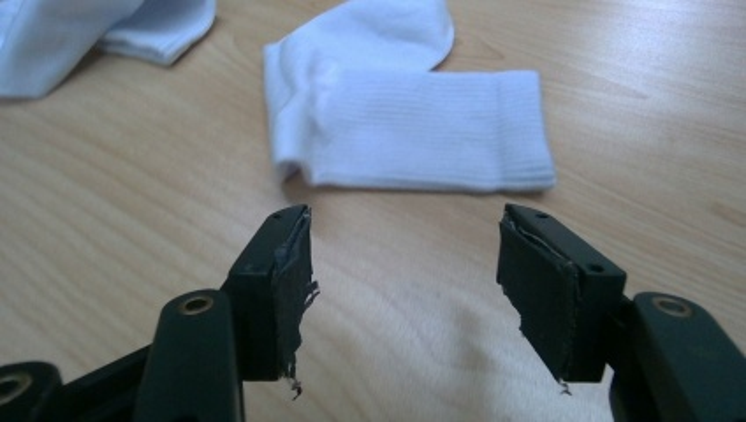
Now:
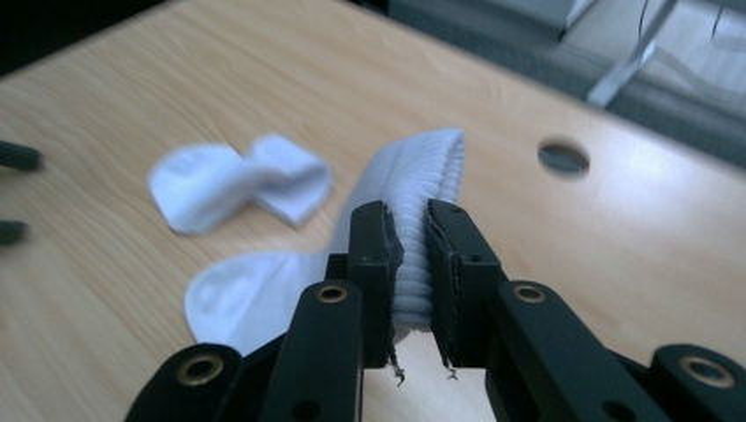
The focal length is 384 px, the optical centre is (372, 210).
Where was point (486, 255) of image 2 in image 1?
on the gripper
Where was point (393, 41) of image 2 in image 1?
out of view
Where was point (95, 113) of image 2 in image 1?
out of view
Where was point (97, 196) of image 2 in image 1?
out of view
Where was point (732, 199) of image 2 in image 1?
out of view
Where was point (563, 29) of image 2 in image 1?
out of view
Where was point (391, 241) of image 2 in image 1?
on the gripper
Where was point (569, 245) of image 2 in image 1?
[556, 21]
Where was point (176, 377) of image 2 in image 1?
on the gripper
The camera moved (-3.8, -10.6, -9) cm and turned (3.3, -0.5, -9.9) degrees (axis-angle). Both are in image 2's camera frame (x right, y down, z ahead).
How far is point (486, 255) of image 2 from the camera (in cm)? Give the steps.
Same point in image 1: it moves with the camera, so can't triangulate
Estimated depth ~ 7.9 cm
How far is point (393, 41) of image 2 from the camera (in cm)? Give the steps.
Same point in image 1: out of view, so can't triangulate
Estimated depth ~ 47.3 cm
